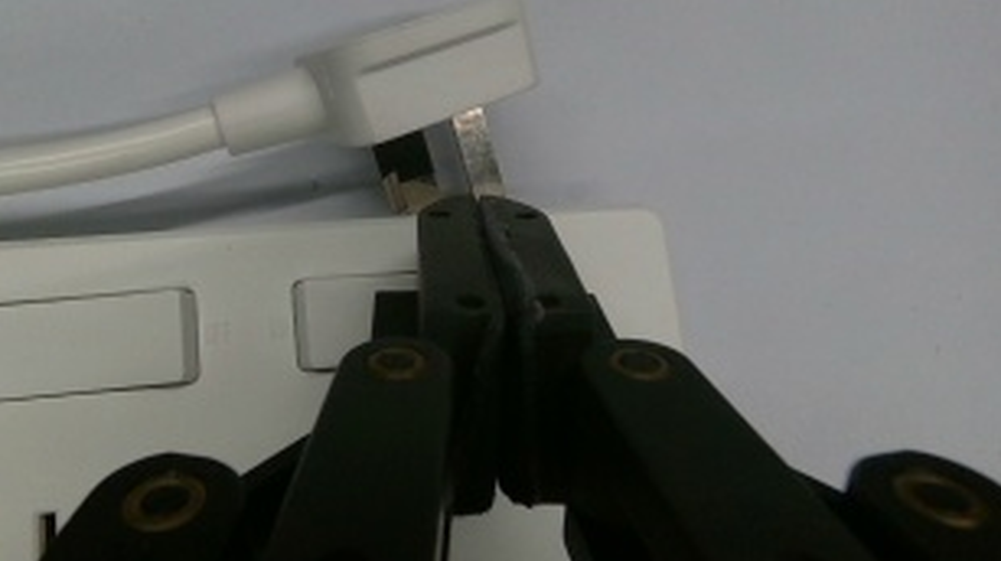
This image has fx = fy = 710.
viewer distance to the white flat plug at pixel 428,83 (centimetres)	11.0
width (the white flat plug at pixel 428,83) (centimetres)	1.6
